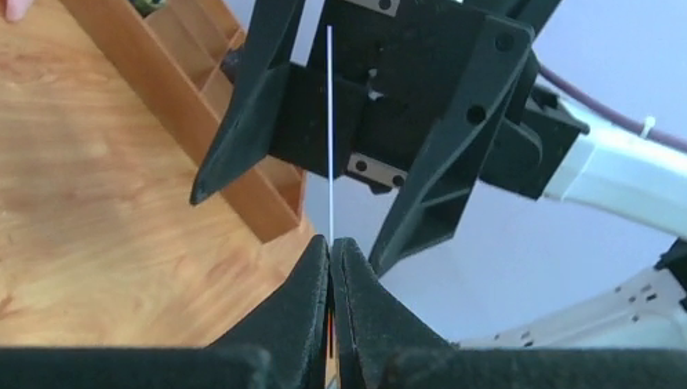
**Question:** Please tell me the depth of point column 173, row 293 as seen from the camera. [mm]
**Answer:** 471 mm

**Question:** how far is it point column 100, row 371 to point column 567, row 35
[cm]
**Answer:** 83.1 cm

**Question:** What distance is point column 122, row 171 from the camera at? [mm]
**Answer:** 484 mm

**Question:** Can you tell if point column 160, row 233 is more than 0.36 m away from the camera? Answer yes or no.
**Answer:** yes

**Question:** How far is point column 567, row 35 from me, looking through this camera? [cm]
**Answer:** 77.4 cm

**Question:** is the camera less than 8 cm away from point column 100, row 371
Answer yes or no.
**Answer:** yes

